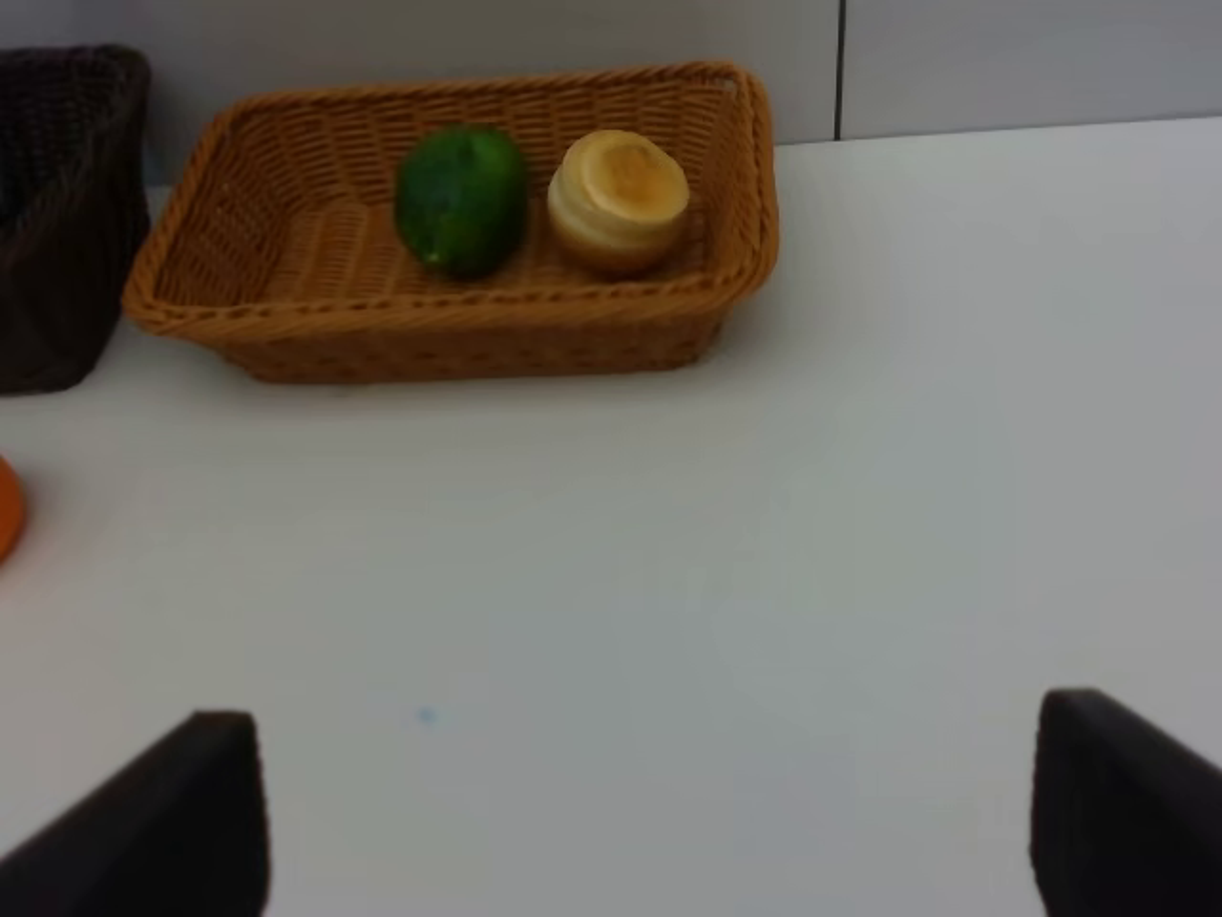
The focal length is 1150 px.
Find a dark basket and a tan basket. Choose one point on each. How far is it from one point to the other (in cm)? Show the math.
Dark basket: pixel (56, 211), depth ≈ 52.7 cm
Tan basket: pixel (457, 356), depth ≈ 53.5 cm
Offset across the image ≈ 19.1 cm
Depth offset = 53.5 - 52.7 = 0.8 cm
Total distance = √(offset across the image² + depth offset²) = √(19.1² + 0.8²) = 19.1 cm
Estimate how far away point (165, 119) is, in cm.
66.7
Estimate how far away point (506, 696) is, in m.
0.44
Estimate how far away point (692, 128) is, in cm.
62.2
